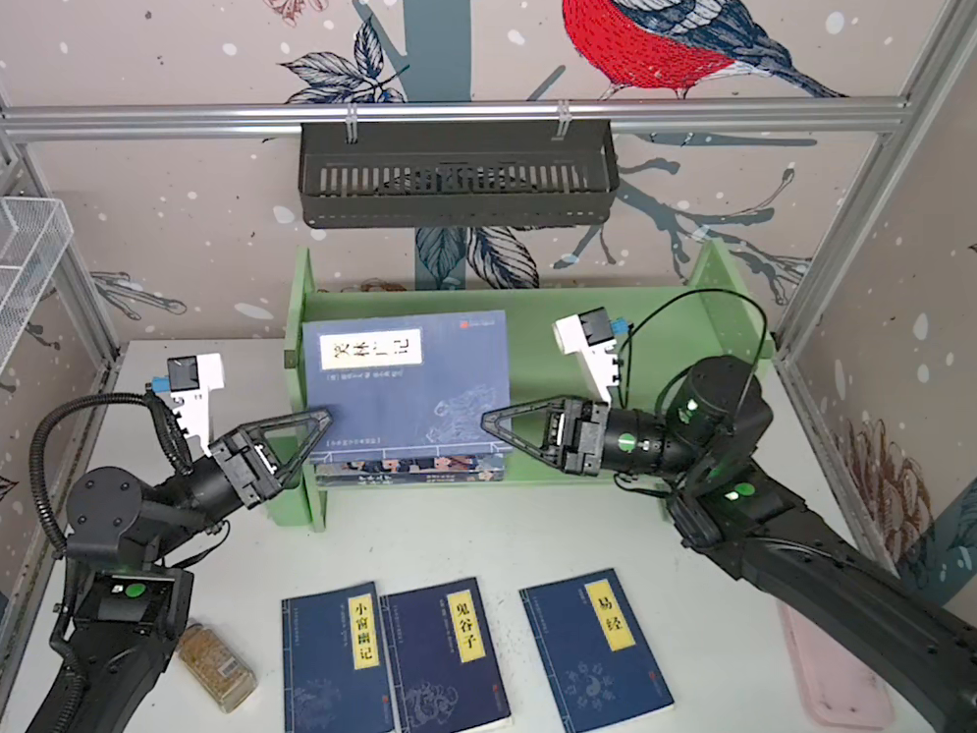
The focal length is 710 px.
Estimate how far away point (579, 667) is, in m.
0.864
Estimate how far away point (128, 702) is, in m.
0.527
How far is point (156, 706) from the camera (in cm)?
84.9
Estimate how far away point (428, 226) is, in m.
1.108
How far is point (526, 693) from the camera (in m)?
0.854
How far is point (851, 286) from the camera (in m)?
1.106
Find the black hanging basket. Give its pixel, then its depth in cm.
(345, 180), 94.8 cm
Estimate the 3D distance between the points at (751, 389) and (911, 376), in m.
0.546
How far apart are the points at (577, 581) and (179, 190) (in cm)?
79.3
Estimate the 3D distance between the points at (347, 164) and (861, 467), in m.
0.874
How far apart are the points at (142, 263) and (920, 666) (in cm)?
108.9
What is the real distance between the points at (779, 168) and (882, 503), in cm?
50.3
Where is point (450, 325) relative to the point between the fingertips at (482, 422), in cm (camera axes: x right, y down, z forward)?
-3.0, -8.8, -0.6
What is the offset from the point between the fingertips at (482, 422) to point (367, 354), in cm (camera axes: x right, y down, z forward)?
-10.5, -6.3, 0.2
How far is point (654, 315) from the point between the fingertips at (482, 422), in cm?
17.7
